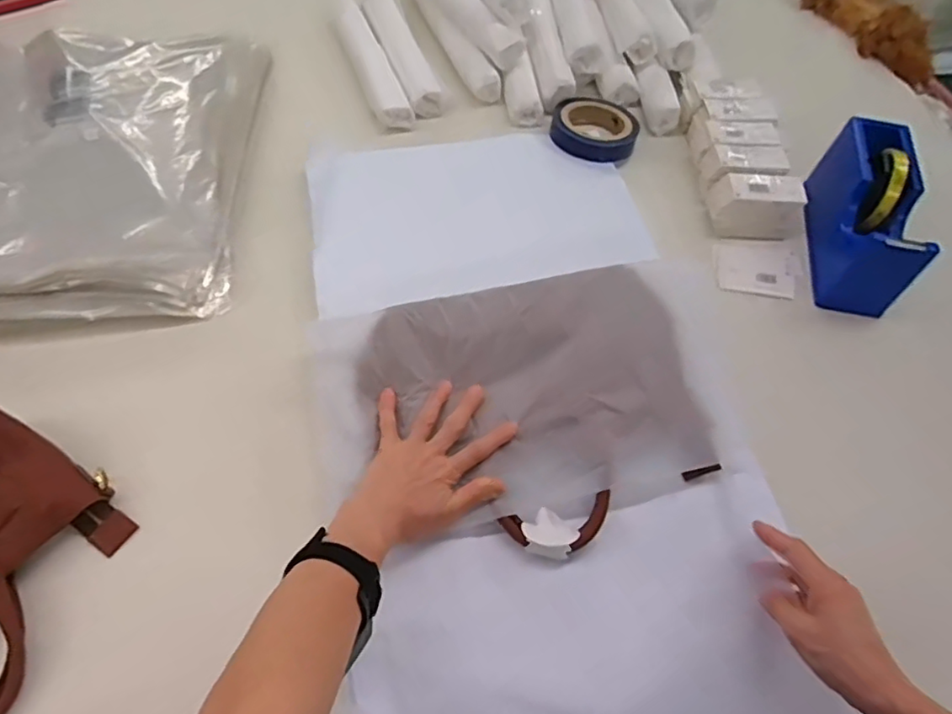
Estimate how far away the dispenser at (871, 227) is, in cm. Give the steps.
Edges: (857, 116), (879, 317)
True size ≈ 23.1 cm
Size in pixels = √((879 − 857)² + (317 − 116)²) = 202 px
Focal length ≈ 610 px
Distance = focal length × true size / size in pixels = 610 × 23.1 / 202 = 69.8 cm
